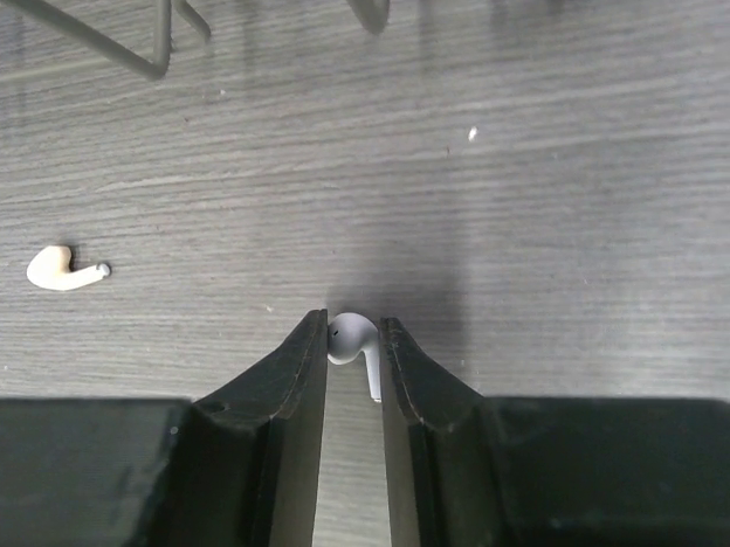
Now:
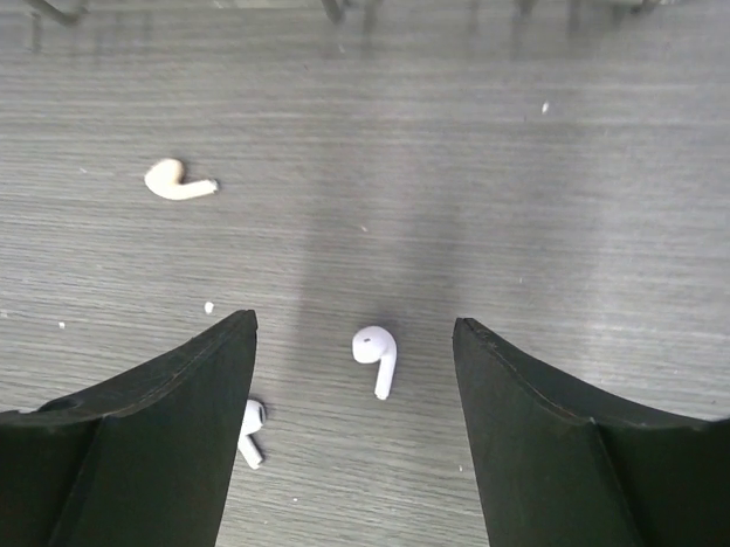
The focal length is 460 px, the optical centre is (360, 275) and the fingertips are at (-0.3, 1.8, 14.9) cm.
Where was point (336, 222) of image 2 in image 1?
[237, 303]
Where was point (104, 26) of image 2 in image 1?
out of view
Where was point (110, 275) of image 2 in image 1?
[17, 376]
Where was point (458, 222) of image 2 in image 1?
[377, 293]
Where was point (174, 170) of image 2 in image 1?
[59, 257]
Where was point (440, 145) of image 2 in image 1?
[346, 197]
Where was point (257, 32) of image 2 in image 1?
[132, 85]
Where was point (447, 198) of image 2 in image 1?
[361, 263]
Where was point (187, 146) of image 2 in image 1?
[75, 226]
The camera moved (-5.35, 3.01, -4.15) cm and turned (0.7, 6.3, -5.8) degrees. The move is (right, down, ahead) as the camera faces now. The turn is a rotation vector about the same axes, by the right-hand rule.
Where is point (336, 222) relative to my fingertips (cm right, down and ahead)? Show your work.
Match in image 1: (237, 303)
Lens distortion: small
Without the rotation = (237, 303) rotated by (-0.7, -6.3, 5.8) degrees = (178, 294)
Parallax in x = 178 - 336 = -158 px
Pixels from centre = 178 - 360 = -182 px
Depth = (focal length * move right - pixels from centre * move ahead) / parallax = (460 * (-5.35) - (-182) * (-4.15)) / (-158) = (-2461 - 755.3) / (-158) = -3216.3 / (-158) = 20.4 cm
Right of the camera = (x - centre x) * depth / focal length = (336 - 360) * 20.4 / 460 = -1.1 cm
Down from the camera = (y - centre y) * depth / focal length = (222 - 275) * 20.4 / 460 = -2.4 cm
From the fingertips = (right, down, depth) - fingertips = (-1.1, -2.4, 20.4) - (-0.3, 1.8, 14.9) = (-0.8, -4.2, 5.5) cm
Would closing now pinch that exact spot? no
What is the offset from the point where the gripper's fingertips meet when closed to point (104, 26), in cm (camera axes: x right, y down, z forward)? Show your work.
Match in image 1: out of view, so can't triangulate
Depth by eye ≈ 22.4 cm
Right of the camera ≈ -12.7 cm
Down from the camera ≈ -12.3 cm
From the fingertips = (right, down, depth) - fingertips = (-12.7, -12.3, 22.4) - (-0.3, 1.8, 14.9) = (-12.4, -14.1, 7.5) cm
Would closing now pinch that exact spot? no
